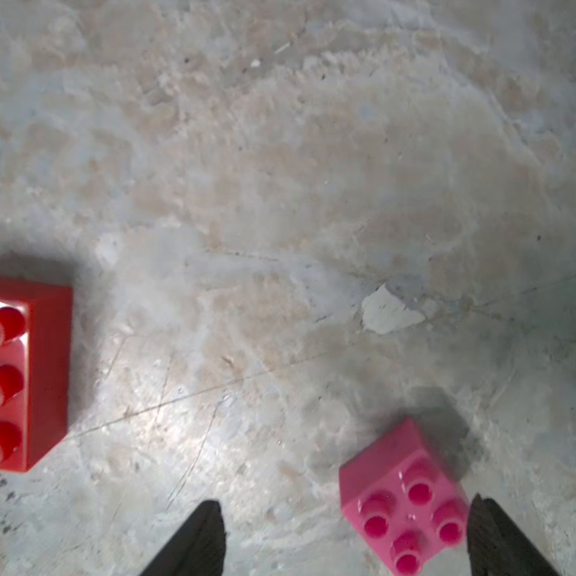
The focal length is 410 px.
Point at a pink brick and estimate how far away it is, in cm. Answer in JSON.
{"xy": [401, 500], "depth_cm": 12.3}
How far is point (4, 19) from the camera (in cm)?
11.0
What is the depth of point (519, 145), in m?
0.126
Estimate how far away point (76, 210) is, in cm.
12.1
